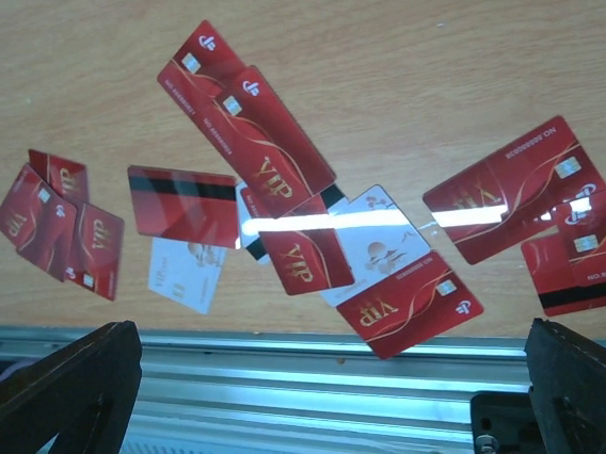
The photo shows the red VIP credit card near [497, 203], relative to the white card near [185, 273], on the right.
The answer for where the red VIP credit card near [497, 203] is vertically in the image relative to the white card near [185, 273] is up.
